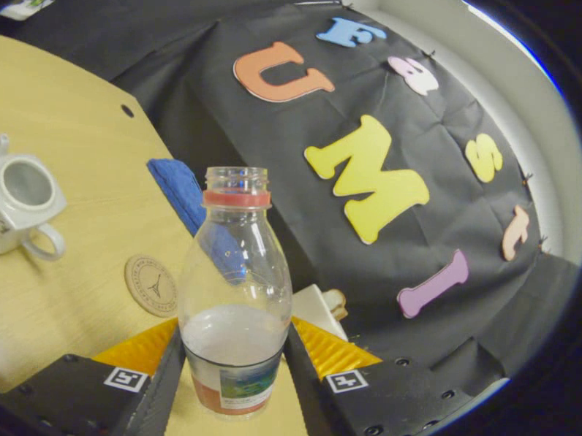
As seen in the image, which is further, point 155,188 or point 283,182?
point 283,182

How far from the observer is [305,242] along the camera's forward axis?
691 millimetres

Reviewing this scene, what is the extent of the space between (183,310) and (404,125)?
93.7 cm

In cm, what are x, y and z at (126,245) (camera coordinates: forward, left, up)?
(24.5, 20.8, -4.2)

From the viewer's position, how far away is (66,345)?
0.088 m

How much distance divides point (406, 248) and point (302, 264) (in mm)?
353

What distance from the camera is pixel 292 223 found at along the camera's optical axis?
27.23 inches

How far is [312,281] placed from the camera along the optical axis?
690 mm

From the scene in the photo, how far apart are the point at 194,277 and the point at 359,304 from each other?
28.19 inches

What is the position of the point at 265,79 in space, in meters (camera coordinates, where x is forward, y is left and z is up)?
(0.719, 0.065, 0.573)

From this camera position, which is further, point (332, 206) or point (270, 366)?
point (332, 206)

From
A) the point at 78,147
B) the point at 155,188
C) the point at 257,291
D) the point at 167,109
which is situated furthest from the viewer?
the point at 167,109

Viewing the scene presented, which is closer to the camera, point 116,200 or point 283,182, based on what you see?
point 116,200

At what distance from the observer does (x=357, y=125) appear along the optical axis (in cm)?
73.8

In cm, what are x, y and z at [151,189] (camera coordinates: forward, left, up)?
(40.6, 27.6, 6.6)

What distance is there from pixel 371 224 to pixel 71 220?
729mm

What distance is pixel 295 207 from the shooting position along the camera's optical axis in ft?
2.283

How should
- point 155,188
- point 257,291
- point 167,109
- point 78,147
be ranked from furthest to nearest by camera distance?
point 167,109
point 155,188
point 78,147
point 257,291

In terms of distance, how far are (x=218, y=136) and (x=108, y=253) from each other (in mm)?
597

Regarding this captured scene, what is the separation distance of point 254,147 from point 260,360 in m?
0.690

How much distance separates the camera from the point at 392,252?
703 millimetres

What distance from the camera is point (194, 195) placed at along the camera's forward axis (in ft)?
1.667

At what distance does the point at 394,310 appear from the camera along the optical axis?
0.689m
